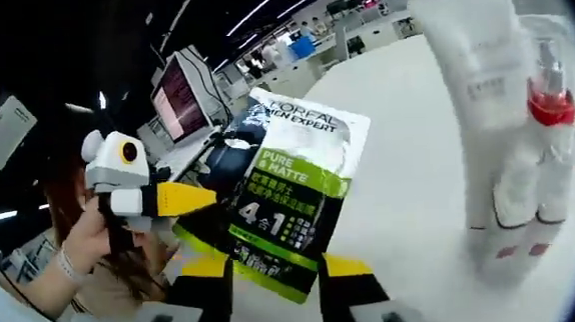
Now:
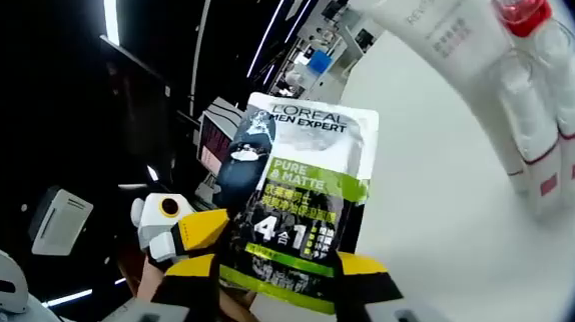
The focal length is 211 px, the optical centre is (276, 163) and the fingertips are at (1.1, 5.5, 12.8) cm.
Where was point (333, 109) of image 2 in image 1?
[326, 110]
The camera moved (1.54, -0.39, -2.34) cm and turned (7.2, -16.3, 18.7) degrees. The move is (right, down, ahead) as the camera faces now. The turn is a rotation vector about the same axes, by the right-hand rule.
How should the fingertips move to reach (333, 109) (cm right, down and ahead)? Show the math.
Same point in image 1: (326, 110)
Lens distortion: small
Without the rotation = (326, 110) rotated by (-7.2, 16.3, -18.7) degrees = (374, 109)
Shift in x = 374 - 333 = 41 px
Pixels from centre = 374 - 276 = 98 px
Depth = (focal length * move right - pixels from centre * move ahead) / shift = (211 * 1.54 - 98 * (-2.34)) / 41 = (324.94 - (-229.32)) / 41 = 554.26 / 41 = 13.5 cm
Right of the camera ~ 3.8 cm
Down from the camera ~ -3.6 cm
From the fingertips = (right, down, depth) - fingertips = (3.8, -3.6, 13.5) - (1.1, 5.5, 12.8) = (2.7, -9.1, 0.7) cm
Is that point where the fingertips would close? no
